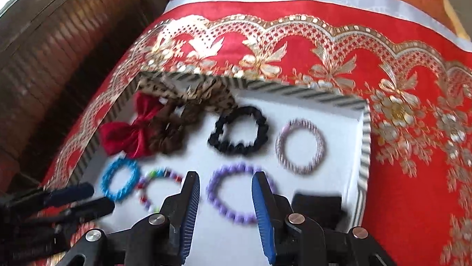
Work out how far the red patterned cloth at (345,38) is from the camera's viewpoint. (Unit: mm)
Approximately 262 mm
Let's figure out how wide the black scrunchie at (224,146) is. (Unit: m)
Approximately 0.060 m
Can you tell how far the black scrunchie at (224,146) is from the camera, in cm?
Approximately 23.5 cm
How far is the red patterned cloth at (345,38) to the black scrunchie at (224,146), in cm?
Approximately 23.9 cm
